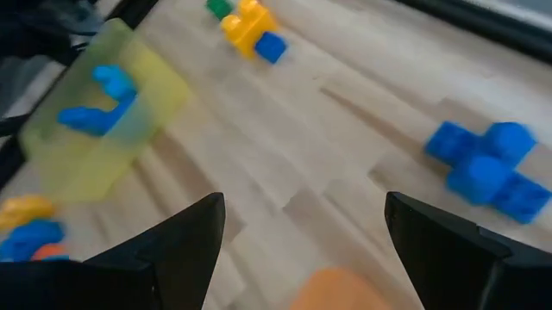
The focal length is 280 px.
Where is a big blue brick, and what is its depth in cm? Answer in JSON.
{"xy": [451, 145], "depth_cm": 25.3}
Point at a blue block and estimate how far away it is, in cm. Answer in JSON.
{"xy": [271, 46], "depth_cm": 36.9}
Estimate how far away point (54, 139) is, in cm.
48.9
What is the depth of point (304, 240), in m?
0.303
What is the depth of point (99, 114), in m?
0.448
